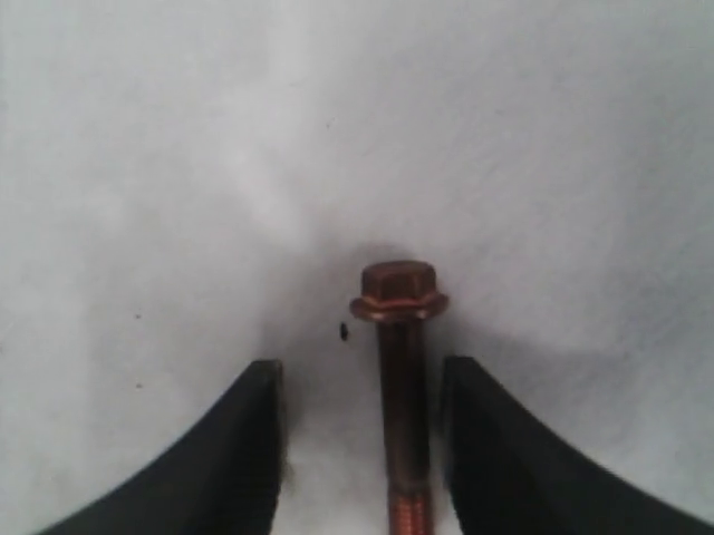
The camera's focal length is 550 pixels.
Operator: Where in the image do you see a copper bolt, and how far from the camera (in cm)?
Robot: (402, 373), 12 cm
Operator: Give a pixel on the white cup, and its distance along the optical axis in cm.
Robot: No white cup in view
